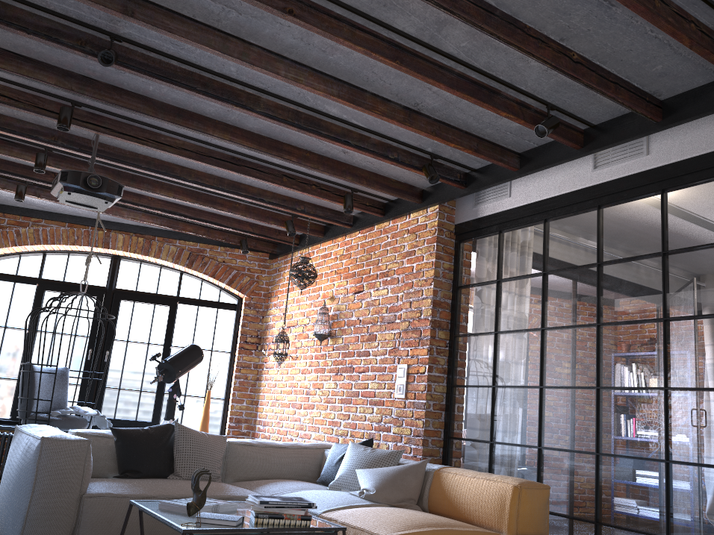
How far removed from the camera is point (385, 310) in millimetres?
5491

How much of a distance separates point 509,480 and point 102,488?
2292mm

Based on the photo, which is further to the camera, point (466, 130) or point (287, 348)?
point (287, 348)

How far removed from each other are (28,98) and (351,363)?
3.20 m

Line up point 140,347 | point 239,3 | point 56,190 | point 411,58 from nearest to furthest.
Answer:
1. point 239,3
2. point 411,58
3. point 56,190
4. point 140,347

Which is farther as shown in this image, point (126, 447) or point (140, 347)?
point (140, 347)

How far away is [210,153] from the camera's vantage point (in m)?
4.89

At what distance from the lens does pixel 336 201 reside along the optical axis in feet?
17.9

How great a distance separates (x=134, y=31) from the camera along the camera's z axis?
3.43m

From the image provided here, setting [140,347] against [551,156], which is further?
[140,347]

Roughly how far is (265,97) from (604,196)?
7.13ft

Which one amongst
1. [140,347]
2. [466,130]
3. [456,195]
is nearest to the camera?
[466,130]

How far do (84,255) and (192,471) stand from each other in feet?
12.6

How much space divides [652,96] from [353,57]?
1.63 meters

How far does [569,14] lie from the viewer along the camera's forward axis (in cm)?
296

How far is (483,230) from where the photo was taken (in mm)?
4964

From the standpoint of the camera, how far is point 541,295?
4.38 m

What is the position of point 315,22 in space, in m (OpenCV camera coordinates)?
(-0.19, -1.12, 3.02)

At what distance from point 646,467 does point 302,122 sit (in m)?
2.80

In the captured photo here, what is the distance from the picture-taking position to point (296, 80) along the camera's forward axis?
140 inches

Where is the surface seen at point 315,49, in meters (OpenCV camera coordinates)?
(-0.22, -1.13, 3.44)

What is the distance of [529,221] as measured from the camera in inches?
181

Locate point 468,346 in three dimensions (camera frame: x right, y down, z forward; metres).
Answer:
(0.82, 0.58, 4.87)
